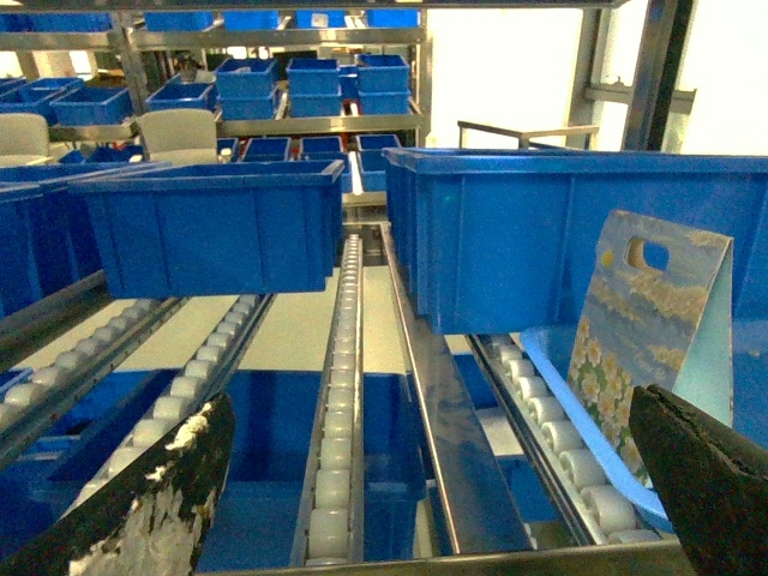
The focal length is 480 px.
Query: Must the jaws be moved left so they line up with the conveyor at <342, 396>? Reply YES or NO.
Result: YES
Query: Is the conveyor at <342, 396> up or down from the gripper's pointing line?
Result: down
